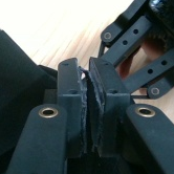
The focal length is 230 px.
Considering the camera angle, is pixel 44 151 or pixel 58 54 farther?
pixel 58 54

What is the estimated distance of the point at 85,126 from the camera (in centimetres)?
8.7

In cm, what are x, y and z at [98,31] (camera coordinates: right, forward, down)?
(1.3, 26.5, -6.5)

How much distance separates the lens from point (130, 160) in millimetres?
72

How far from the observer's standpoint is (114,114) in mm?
83

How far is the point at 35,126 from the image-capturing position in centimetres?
6.7

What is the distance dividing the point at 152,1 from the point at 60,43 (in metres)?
0.108

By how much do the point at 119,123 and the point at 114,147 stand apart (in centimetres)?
1.1

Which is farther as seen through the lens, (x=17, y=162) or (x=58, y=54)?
(x=58, y=54)

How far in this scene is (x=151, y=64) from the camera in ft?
0.491

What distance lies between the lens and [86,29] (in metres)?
0.257

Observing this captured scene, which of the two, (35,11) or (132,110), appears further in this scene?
(35,11)

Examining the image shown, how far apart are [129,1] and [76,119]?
283 mm

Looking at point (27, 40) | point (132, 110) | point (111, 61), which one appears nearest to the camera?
point (132, 110)

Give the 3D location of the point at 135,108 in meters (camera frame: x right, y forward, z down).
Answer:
(0.016, 0.078, 0.007)

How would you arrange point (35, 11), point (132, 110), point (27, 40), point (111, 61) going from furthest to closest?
point (35, 11) > point (27, 40) > point (111, 61) > point (132, 110)

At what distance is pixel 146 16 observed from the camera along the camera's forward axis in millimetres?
155

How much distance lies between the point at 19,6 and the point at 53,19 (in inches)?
1.48

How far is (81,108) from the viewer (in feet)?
0.273

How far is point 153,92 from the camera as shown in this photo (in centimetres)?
15.2

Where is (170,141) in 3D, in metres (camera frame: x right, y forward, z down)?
(0.021, 0.061, 0.014)

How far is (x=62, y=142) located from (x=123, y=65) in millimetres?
127

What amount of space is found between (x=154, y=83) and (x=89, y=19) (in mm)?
148
